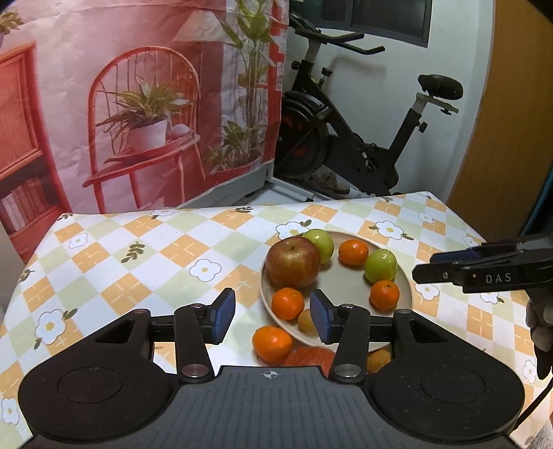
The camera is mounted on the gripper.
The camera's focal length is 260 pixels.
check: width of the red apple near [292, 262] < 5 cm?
no
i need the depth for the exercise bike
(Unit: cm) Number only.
131.2
